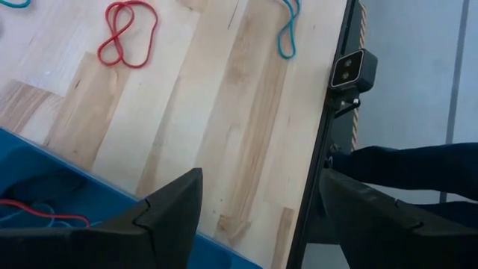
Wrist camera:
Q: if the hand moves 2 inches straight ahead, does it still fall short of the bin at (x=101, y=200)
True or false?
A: true
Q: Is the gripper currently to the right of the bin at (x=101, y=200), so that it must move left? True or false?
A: true
